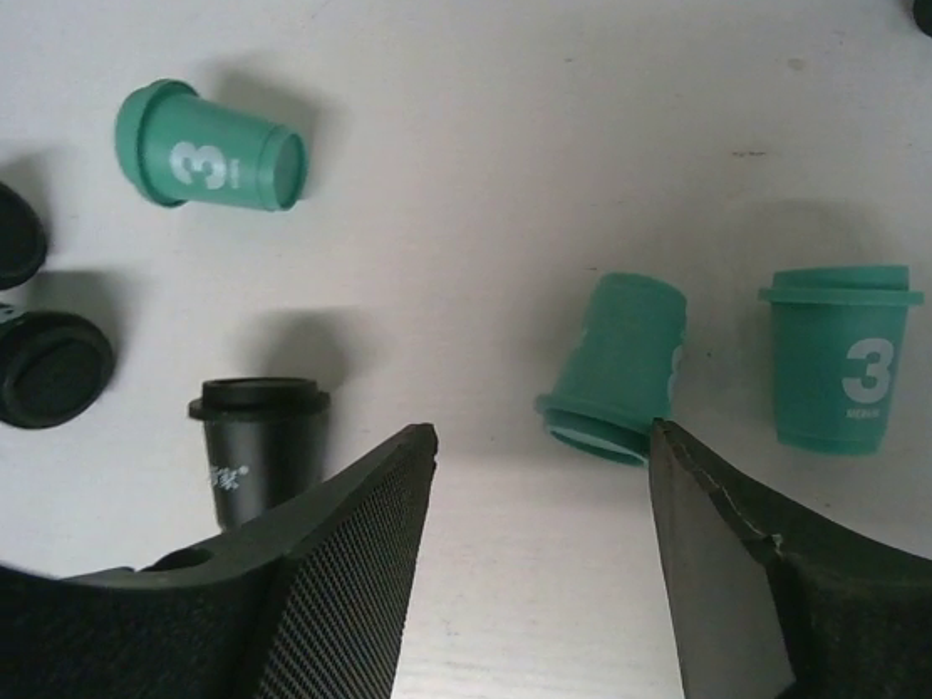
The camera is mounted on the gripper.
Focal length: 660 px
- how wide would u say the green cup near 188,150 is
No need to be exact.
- 3cm.
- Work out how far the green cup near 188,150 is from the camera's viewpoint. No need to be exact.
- 18cm.
